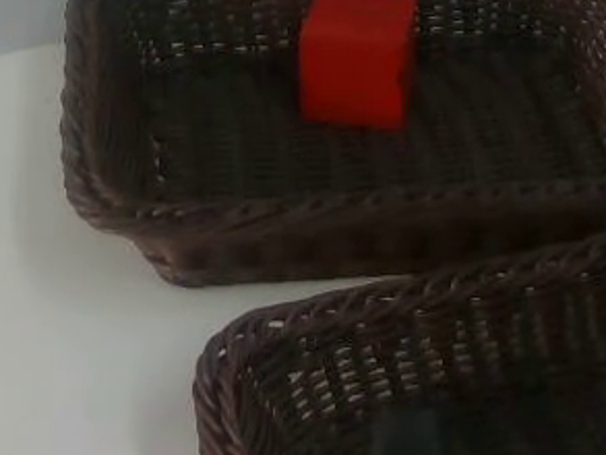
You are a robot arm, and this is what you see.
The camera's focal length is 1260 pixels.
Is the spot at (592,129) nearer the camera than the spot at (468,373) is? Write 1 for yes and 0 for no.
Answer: 0
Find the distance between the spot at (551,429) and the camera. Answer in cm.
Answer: 50.9
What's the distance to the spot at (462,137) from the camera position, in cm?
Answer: 61.8
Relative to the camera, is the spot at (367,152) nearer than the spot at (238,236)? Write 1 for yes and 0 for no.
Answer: 0
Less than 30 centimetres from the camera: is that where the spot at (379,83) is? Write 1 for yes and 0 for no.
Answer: 0
